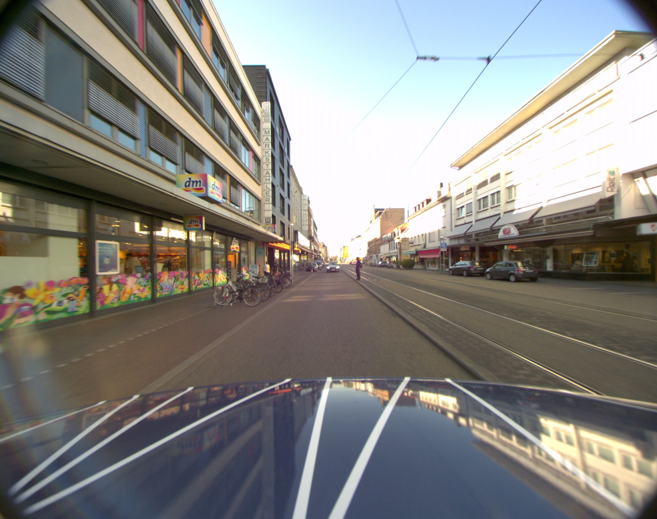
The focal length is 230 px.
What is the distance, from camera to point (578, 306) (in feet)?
26.3

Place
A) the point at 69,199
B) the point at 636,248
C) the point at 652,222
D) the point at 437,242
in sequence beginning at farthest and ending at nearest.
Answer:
the point at 437,242, the point at 636,248, the point at 652,222, the point at 69,199

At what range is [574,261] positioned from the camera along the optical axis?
22.3 m

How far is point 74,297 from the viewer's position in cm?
574

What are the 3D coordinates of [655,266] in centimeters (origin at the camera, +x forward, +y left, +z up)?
(1323, -1866, -27)

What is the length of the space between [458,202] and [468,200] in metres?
2.16

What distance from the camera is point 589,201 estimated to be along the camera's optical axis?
14435 mm

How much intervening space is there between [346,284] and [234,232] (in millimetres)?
8173

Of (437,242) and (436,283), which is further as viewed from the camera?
(437,242)

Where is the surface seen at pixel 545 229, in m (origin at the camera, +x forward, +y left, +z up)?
(18.00, -16.81, 2.53)

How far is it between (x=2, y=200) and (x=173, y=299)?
18.0 ft

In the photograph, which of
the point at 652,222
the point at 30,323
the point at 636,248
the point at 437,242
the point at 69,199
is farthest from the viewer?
the point at 437,242

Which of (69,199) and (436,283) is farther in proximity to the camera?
(436,283)

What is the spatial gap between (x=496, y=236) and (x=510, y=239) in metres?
5.03

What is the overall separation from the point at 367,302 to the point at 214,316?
5.50m

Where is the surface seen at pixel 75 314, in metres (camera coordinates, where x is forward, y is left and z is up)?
(5.77, 6.35, -1.31)

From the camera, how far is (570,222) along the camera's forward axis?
16.5m

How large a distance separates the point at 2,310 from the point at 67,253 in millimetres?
1662

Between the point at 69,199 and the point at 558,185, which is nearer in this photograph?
the point at 69,199

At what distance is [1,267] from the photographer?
14.9 ft

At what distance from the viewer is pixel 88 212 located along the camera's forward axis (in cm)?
607

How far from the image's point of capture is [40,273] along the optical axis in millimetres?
5166

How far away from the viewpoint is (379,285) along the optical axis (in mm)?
14446
